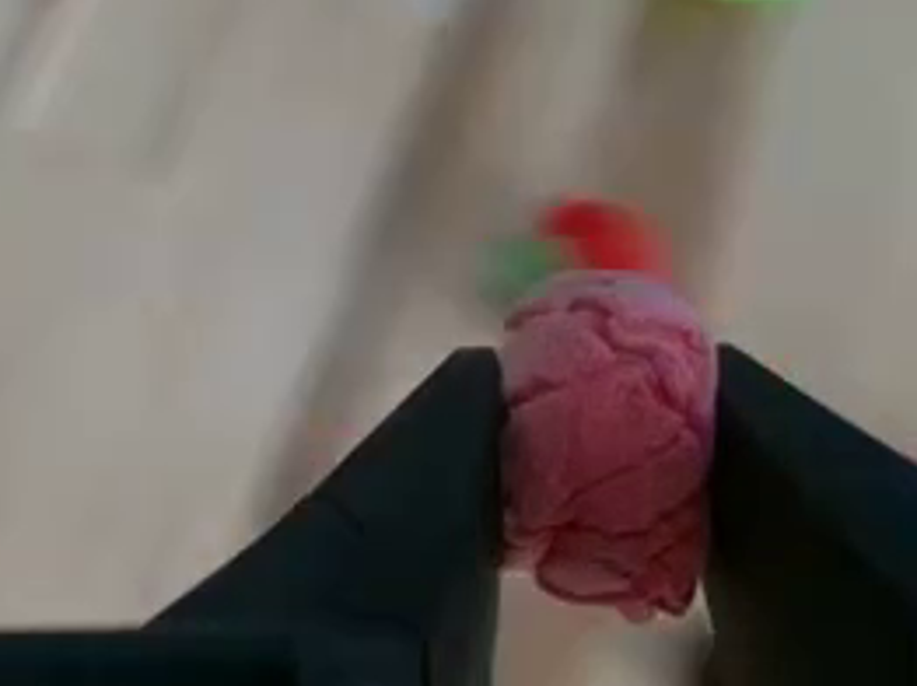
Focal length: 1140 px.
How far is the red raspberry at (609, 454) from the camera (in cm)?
9.2
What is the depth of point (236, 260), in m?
0.27
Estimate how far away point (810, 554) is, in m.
0.07
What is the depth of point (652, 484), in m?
0.09
